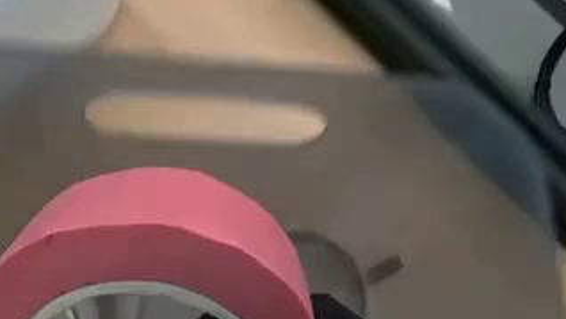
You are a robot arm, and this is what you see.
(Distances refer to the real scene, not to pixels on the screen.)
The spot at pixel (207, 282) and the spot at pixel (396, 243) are 12.7 centimetres apart.
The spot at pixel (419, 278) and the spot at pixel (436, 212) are 2.6 centimetres apart.
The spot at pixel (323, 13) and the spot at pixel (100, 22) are 8.7 centimetres apart.
